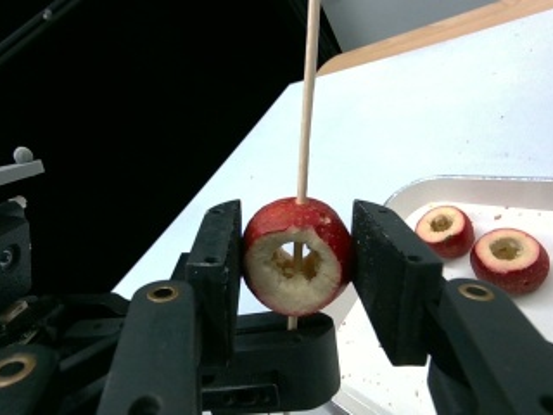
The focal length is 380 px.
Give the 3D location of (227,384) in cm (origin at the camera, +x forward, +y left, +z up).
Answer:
(10.4, 1.4, -4.9)

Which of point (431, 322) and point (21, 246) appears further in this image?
point (21, 246)

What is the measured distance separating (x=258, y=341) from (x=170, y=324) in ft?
0.176

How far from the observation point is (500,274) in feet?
0.565

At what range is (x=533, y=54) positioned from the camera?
29.8 cm

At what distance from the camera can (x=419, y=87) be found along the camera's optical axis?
366mm

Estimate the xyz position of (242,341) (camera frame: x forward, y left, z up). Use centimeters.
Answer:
(10.7, 1.0, -3.8)

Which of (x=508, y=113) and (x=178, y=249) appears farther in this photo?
(x=178, y=249)

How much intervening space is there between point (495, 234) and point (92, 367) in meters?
0.186

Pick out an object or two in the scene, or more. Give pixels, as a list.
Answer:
- skewer (306,104)

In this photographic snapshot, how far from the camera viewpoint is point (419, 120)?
1.083 ft

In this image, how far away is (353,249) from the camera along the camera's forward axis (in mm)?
93

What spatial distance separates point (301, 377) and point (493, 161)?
21.2cm

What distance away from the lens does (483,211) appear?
224 millimetres

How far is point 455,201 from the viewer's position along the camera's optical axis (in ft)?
0.788

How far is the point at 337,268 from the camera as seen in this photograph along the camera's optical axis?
0.268 ft

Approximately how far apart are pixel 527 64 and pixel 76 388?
35.4cm

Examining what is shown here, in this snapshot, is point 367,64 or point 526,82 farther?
point 367,64
